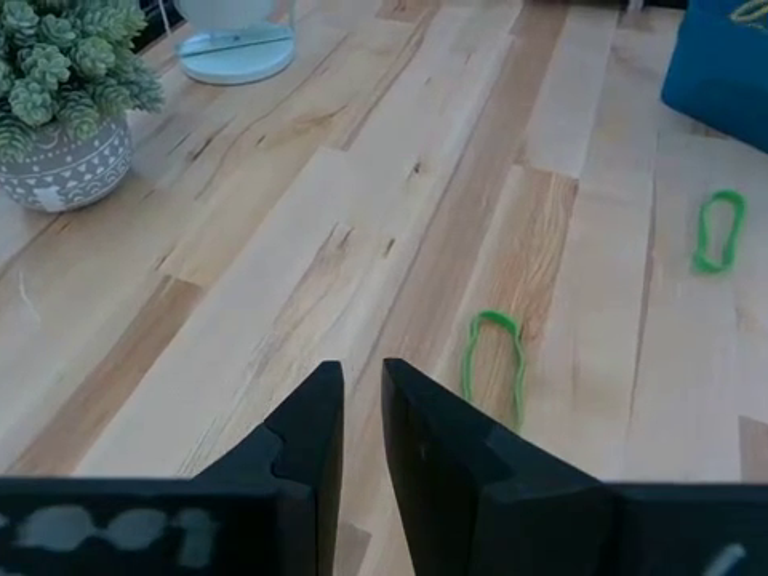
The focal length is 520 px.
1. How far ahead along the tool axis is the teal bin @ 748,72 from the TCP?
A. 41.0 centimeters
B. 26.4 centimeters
B
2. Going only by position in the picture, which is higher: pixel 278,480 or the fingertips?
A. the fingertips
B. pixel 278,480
A
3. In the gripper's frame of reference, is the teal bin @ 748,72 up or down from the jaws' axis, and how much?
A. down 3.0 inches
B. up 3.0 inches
B
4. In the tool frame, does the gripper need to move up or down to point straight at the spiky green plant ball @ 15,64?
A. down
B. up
B
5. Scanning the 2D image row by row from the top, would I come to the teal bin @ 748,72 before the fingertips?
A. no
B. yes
B
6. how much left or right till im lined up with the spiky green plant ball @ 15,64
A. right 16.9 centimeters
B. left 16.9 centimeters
B
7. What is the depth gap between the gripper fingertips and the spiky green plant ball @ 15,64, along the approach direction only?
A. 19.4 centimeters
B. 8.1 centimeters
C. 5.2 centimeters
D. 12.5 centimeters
A
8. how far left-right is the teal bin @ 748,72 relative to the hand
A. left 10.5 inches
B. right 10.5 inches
B
